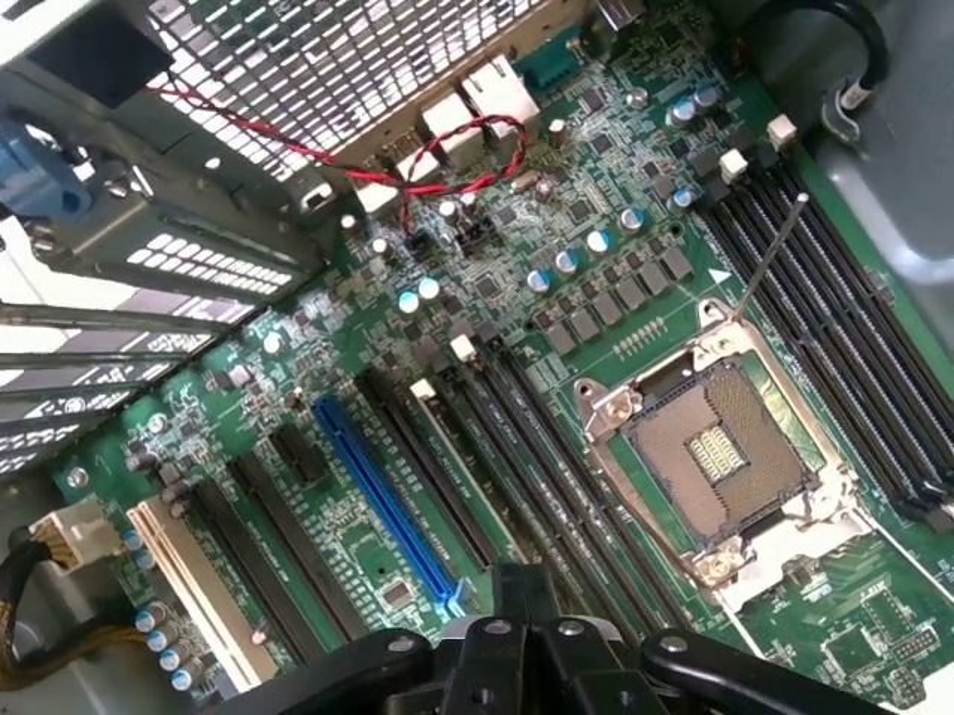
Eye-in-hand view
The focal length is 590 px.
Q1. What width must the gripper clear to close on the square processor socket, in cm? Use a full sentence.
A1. The physical width of the square processor socket comes out to 4.9 cm.

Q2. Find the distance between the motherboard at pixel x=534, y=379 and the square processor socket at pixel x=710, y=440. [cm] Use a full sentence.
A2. As the crow flies, the motherboard at pixel x=534, y=379 to the square processor socket at pixel x=710, y=440 is 7.1 cm.

